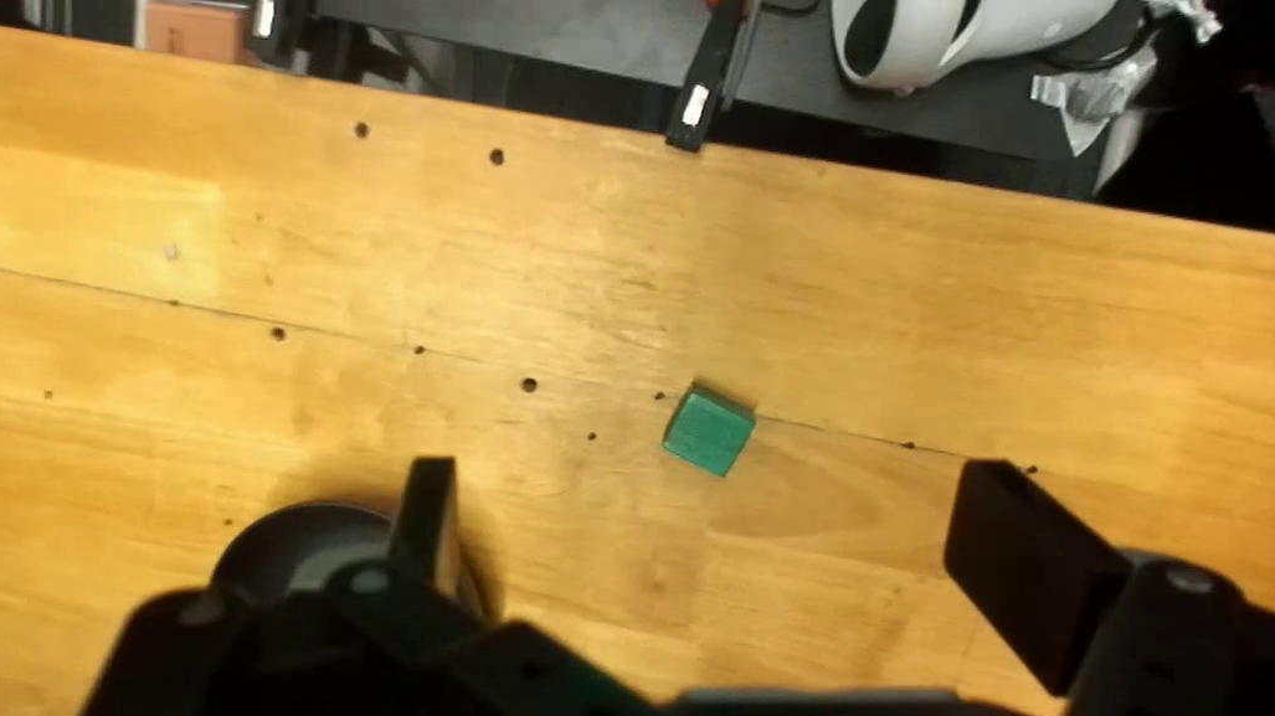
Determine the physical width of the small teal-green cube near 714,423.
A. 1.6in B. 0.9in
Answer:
A. 1.6in
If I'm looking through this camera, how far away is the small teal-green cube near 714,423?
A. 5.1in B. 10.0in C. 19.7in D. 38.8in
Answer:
C. 19.7in
